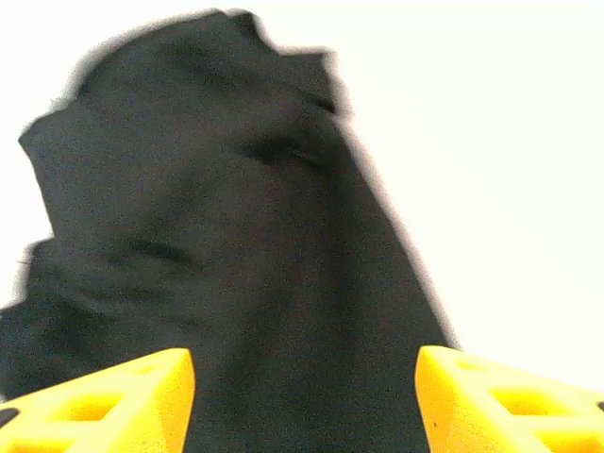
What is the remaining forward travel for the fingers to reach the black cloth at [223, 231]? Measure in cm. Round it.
14 centimeters.
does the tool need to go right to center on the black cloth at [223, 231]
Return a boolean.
False
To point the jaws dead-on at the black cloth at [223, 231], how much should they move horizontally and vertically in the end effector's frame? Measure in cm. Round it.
Left by 5 centimeters / down by 3 centimeters.
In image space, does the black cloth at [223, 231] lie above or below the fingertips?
Above.
